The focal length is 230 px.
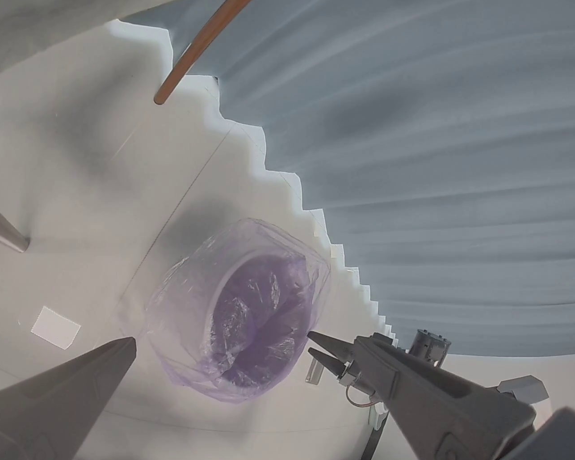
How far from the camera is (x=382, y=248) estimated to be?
884 millimetres

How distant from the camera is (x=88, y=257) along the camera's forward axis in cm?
31.9

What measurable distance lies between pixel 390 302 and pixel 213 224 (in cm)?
109.0

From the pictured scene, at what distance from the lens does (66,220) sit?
0.291m

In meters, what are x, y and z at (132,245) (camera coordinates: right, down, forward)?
(-0.300, 0.031, 0.388)

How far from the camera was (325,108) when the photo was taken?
21.17 inches

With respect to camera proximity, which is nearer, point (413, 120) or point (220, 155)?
point (413, 120)

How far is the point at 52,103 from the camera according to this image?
257 millimetres

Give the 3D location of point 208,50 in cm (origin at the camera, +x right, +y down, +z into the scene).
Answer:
(-15.3, -39.2, 40.4)

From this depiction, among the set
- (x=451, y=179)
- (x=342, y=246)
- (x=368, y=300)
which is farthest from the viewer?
(x=368, y=300)

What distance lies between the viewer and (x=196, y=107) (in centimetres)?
52.3

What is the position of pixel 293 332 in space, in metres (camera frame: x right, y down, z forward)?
(0.016, 0.183, 0.398)

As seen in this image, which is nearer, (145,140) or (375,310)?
(145,140)

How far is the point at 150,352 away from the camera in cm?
39.2

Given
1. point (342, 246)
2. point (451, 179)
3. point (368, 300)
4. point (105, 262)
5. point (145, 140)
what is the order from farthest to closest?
point (368, 300)
point (342, 246)
point (451, 179)
point (145, 140)
point (105, 262)

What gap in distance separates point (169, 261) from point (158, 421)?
0.378 meters

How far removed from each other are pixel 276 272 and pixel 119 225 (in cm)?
31.2

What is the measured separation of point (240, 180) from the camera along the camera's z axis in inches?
24.71

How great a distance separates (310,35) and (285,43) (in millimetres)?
61

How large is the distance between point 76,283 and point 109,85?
0.413 metres

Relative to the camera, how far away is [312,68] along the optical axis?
1.301 ft

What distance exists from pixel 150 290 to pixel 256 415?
0.549 m

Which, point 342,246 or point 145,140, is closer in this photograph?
point 145,140
